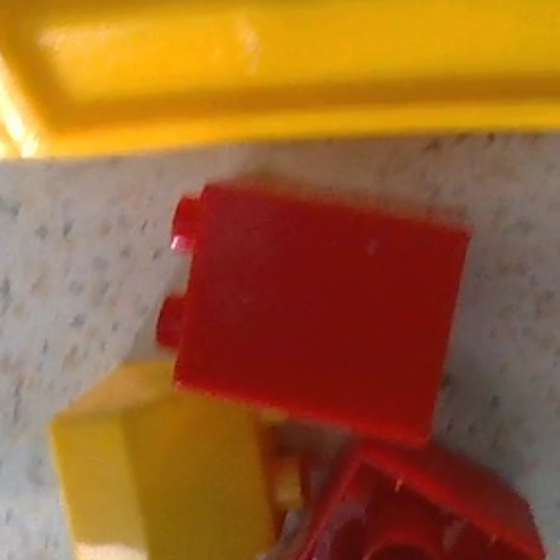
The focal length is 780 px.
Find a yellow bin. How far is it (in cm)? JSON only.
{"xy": [369, 40], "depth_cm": 10.0}
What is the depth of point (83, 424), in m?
0.119
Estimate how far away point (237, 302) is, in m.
0.113
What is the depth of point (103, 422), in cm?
11.9
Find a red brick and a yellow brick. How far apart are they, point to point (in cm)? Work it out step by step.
Red brick: pixel (314, 308), depth ≈ 11.0 cm
Yellow brick: pixel (162, 486), depth ≈ 12.0 cm
Offset across the image ≈ 3.7 cm
Depth offset = 12.0 - 11.0 = 1.0 cm
Straight-line distance = sqrt(offset across the image^2 + depth offset^2) = sqrt(3.7^2 + 1.0^2) = 3.8 cm
